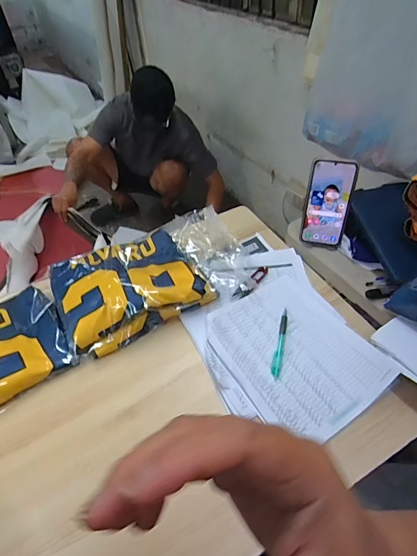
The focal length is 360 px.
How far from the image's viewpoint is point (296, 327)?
621mm

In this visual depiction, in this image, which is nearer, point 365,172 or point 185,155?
point 365,172

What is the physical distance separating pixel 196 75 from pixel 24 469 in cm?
219.5

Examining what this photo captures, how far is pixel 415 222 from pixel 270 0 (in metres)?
1.370

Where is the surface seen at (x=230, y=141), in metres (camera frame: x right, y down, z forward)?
(0.131, -0.777, 2.093)

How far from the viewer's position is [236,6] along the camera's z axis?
1.726 metres

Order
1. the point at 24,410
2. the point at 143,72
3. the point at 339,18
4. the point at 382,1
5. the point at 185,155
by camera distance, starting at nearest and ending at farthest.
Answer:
the point at 24,410 → the point at 382,1 → the point at 339,18 → the point at 143,72 → the point at 185,155

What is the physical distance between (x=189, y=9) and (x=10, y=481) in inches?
88.62

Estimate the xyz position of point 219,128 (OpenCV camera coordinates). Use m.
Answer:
(0.069, -0.871, 2.148)

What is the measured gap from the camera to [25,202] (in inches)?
91.28

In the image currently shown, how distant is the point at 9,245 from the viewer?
1.551 meters

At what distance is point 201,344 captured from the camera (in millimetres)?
605

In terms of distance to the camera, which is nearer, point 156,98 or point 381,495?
point 381,495

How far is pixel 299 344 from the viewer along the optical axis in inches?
23.69

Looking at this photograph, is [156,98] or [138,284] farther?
[156,98]

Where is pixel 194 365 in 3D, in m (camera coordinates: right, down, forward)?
(-0.024, 0.150, 0.596)

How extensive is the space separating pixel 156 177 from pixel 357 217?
1261 millimetres

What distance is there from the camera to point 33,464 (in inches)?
19.48

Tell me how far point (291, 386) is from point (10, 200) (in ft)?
7.658

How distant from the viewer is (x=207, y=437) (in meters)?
0.117

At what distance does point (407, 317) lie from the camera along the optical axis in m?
0.550

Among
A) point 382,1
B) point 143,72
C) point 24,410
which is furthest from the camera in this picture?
point 143,72

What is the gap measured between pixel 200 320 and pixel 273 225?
4.112 ft
